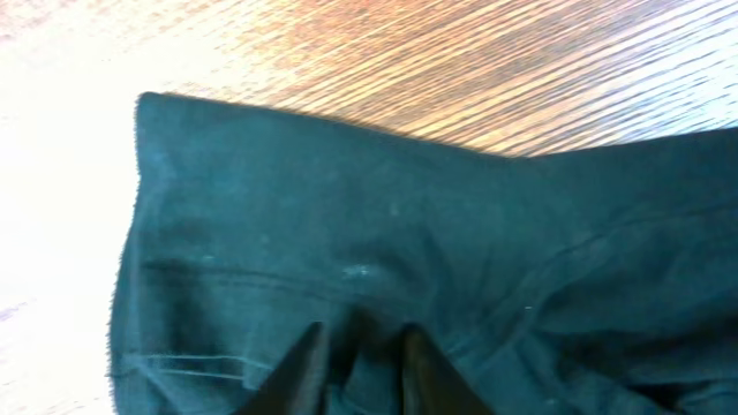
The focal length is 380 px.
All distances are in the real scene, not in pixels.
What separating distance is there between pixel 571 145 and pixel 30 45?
0.19m

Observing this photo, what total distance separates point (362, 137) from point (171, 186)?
0.07 m

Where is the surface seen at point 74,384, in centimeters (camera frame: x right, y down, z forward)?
(-11.1, 6.6, 13.9)

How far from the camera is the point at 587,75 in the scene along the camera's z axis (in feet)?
0.38

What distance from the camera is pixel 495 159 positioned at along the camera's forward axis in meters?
0.12

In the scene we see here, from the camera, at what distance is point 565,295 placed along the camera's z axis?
115 mm

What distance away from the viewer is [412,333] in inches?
4.55

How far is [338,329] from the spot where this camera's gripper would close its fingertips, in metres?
0.03

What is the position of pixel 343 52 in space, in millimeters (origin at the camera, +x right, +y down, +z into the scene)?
(-9, -52, 124)

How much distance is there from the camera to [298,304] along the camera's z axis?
0.408ft

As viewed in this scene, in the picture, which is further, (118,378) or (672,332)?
(118,378)

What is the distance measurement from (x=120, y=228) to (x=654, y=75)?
7.32 inches

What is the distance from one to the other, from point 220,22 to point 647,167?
0.480ft

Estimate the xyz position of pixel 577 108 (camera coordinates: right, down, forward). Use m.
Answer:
(0.065, -0.031, 0.117)

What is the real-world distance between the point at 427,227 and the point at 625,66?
3.12 inches

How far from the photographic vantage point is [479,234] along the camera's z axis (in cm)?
11.7

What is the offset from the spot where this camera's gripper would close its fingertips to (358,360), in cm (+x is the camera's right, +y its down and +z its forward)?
(-0.3, 1.6, 2.6)

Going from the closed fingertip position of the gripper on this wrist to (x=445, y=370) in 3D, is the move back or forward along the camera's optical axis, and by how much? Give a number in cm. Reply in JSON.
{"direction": "back", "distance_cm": 2.4}

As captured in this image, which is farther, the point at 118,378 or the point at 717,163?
the point at 118,378

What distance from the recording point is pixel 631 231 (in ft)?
0.37

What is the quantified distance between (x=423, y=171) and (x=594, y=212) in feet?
0.17

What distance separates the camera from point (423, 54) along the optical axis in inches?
4.78

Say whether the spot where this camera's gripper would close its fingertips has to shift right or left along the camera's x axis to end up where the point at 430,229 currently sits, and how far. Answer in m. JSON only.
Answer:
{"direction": "right", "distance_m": 0.020}

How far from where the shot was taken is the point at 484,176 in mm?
117
